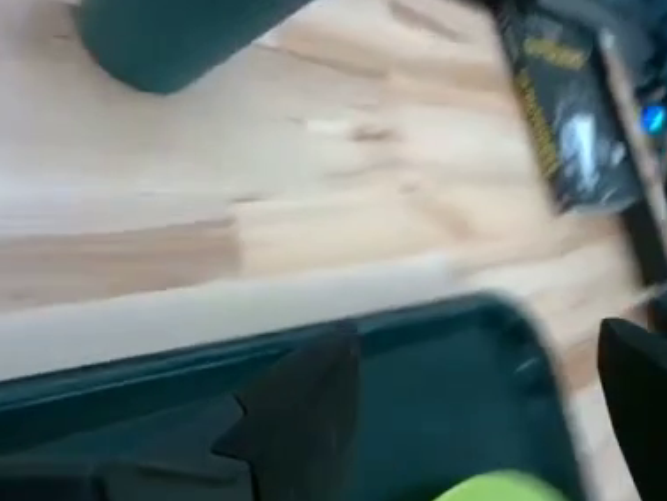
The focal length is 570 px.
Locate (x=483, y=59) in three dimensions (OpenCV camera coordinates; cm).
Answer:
(13.4, -17.0, 49.4)

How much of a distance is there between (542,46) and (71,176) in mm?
467

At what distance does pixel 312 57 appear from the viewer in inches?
13.98

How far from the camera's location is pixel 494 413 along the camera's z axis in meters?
0.362

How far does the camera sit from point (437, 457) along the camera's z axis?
32.1cm

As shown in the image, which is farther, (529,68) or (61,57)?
(529,68)

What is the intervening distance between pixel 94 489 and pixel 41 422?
0.618 ft

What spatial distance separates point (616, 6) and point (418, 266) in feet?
13.492

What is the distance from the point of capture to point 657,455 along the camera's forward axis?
0.257 feet

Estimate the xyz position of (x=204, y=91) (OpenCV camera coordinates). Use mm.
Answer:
(-62, -79, 298)

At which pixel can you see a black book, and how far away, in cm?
(567, 117), 53.6 cm

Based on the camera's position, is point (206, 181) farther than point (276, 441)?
Yes

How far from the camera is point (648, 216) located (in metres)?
0.600

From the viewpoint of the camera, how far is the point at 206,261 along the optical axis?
271 millimetres

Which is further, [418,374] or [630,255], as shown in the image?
[630,255]

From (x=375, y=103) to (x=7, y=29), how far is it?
20.5 cm

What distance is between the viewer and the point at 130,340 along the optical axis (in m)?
0.241

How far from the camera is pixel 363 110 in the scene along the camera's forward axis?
0.371 metres
